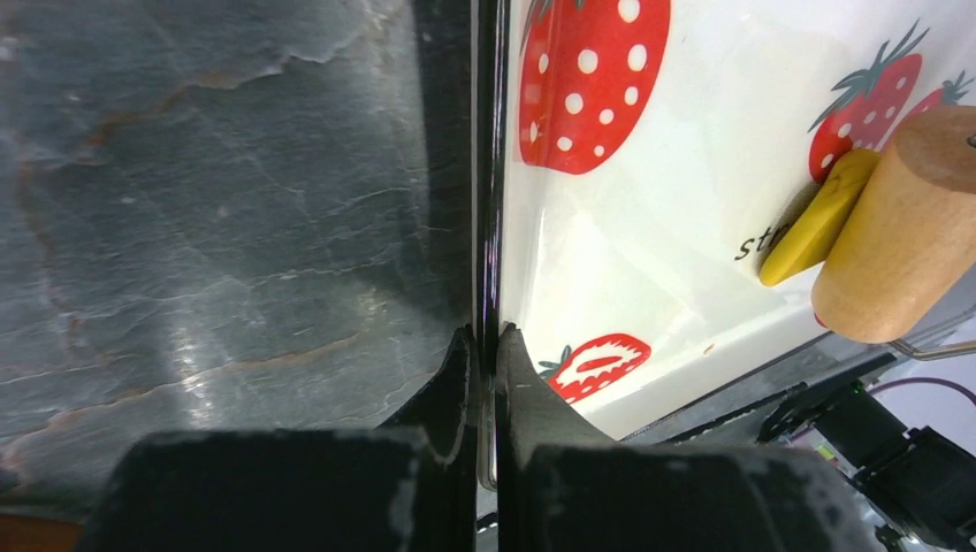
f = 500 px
> Length of the yellow dough seen at (801, 250)? I need it in millimetres.
62
